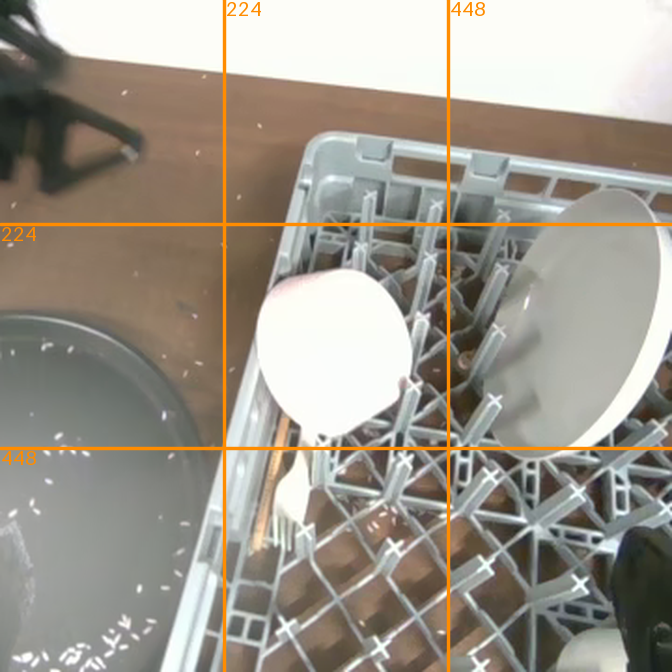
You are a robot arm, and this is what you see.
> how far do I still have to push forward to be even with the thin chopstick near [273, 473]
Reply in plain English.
I'd say 29.7 cm.
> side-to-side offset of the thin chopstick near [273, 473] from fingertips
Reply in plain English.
Best guess: 3.1 cm to the left.
